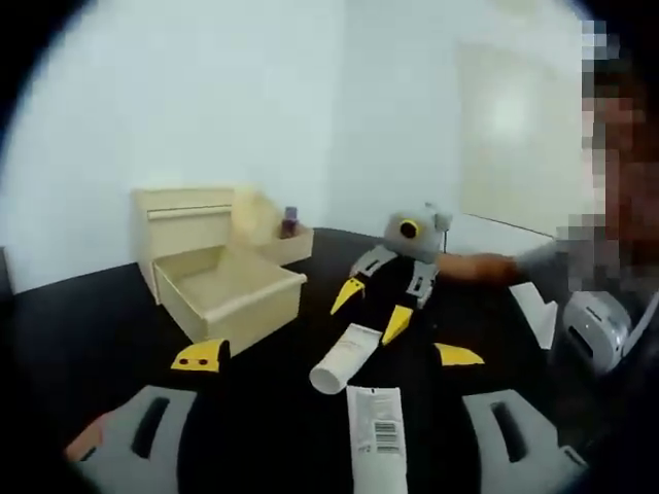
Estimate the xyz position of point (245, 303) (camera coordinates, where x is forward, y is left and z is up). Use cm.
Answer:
(16.8, 7.3, -4.6)

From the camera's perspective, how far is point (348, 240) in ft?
2.349

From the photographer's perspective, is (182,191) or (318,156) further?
(318,156)

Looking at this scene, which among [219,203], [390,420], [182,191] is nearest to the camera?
[390,420]

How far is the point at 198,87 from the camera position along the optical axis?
308 millimetres

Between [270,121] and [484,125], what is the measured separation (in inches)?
27.92

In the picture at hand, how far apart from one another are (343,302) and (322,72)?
83.9 cm

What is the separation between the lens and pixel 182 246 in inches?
9.19

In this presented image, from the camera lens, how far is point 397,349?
0.687 feet

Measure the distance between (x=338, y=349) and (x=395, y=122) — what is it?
0.782 m

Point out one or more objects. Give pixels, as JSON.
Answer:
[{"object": "black table", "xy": [92, 340]}, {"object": "open drawer", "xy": [228, 293]}]

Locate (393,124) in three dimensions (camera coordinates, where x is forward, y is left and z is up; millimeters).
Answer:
(685, -223, 457)

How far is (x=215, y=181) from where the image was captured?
446 mm

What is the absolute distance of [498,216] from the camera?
57.9cm

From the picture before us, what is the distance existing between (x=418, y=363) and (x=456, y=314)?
14.8 cm

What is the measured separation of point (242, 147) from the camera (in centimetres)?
48.1

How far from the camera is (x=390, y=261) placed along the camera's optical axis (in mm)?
288

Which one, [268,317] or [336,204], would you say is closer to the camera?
[268,317]
